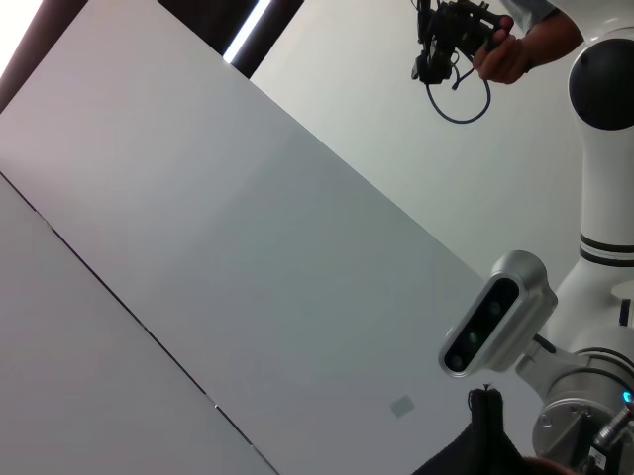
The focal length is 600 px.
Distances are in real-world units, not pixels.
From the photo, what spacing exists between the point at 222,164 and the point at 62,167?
31.6cm

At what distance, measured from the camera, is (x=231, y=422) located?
952mm

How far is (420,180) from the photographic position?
1993 millimetres

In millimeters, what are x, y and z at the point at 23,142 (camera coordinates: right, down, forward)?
(-540, -184, 1147)

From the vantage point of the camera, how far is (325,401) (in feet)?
3.008

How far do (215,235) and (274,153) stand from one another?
6.64 inches

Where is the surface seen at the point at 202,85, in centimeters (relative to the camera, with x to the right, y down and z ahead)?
(-18.9, -27.2, 106.0)

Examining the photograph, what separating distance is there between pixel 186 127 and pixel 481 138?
1188mm

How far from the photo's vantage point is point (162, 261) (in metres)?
1.031

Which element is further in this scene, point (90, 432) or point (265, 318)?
point (265, 318)

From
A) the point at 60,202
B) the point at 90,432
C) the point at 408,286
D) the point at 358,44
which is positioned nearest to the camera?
the point at 90,432

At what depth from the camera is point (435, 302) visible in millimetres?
895

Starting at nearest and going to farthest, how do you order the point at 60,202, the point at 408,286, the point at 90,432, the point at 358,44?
the point at 90,432 → the point at 408,286 → the point at 60,202 → the point at 358,44

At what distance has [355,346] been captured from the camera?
0.917 metres

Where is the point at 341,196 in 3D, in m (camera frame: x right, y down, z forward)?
(0.049, -0.071, 0.962)

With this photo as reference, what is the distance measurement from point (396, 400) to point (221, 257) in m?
0.362

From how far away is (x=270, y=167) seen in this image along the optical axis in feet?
3.289

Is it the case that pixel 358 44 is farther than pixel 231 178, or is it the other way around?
pixel 358 44

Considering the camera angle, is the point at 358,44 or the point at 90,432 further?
the point at 358,44

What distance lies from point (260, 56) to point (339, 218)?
1749 mm

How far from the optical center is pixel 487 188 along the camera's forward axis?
192.6 centimetres

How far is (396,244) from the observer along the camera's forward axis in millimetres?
926

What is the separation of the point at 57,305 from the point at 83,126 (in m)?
0.351
